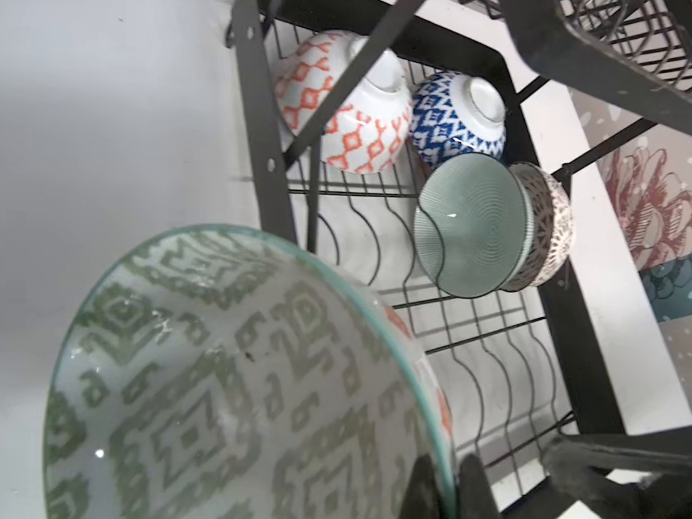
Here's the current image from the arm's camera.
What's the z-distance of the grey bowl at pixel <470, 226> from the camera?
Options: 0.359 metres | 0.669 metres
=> 0.359 metres
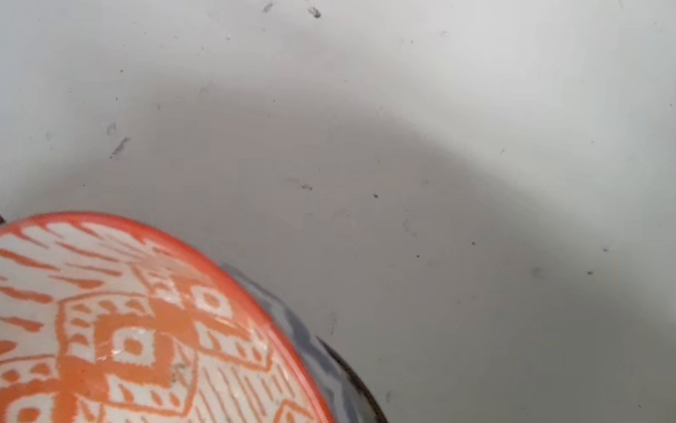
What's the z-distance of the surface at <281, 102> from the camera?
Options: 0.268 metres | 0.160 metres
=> 0.268 metres
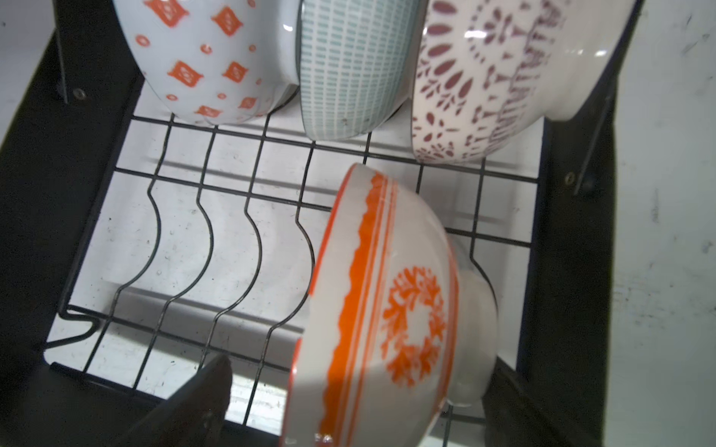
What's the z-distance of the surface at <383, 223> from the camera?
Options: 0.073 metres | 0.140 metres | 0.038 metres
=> 0.073 metres
